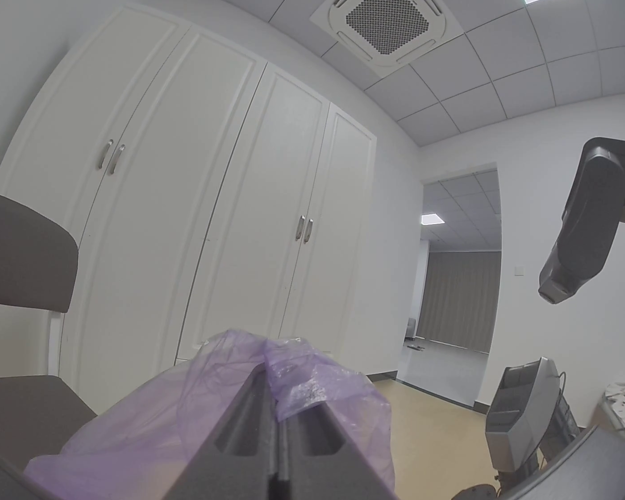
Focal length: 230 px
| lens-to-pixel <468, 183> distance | 3341 millimeters |
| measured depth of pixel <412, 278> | 2575 millimeters |
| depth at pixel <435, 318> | 5189 millimeters |
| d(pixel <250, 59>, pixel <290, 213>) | 762 millimeters |
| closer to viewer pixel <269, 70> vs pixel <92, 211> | pixel <92, 211> |
